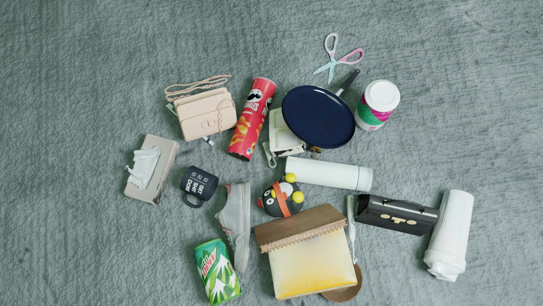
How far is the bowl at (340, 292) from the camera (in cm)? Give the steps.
Opposite edges: (323, 296), (359, 265)
Real size across the view ~ 11.7 cm
Size in pixels = sqrt((359 - 323)**2 + (296 - 265)**2) = 48 px
Focal length ~ 390 px
Distance from the camera = focal length * real size / size in pixels = 390 * 11.7 / 48 = 95.1 cm
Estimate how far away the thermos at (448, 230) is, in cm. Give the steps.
Opposite edges: (459, 190), (441, 279)
Real size across the view ~ 22.9 cm
Size in pixels = sqrt((459 - 441)**2 + (279 - 190)**2) = 91 px
Distance from the camera = focal length * real size / size in pixels = 390 * 22.9 / 91 = 98.1 cm
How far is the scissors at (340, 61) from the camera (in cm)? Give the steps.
Opposite edges: (337, 34), (312, 74)
Real size across the view ~ 14.2 cm
Size in pixels = sqrt((337 - 312)**2 + (74 - 34)**2) = 47 px
Distance from the camera = focal length * real size / size in pixels = 390 * 14.2 / 47 = 117.8 cm
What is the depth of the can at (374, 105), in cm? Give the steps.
Opposite edges: (392, 82), (361, 128)
Real size across the view ~ 14.8 cm
Size in pixels = sqrt((392 - 361)**2 + (128 - 82)**2) = 55 px
Distance from the camera = focal length * real size / size in pixels = 390 * 14.8 / 55 = 104.9 cm
